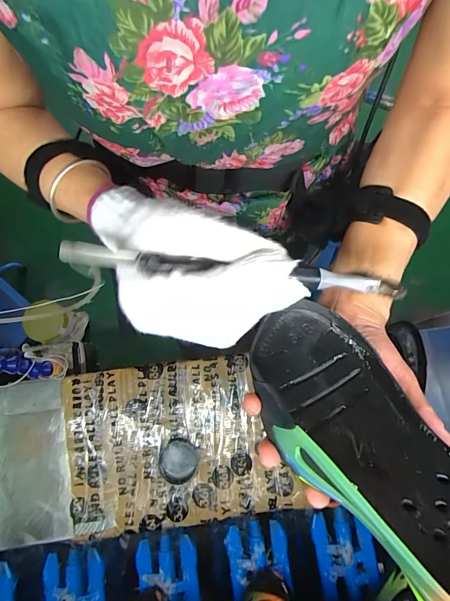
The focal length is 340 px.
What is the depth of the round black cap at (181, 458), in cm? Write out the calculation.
Endpoints: (178, 437), (178, 484)
Real size ≈ 7.3 cm
Apparent size = 484 − 437 = 47 px
Distance from the camera = focal length × real size / apparent size = 340 × 7.3 / 47 = 52.8 cm
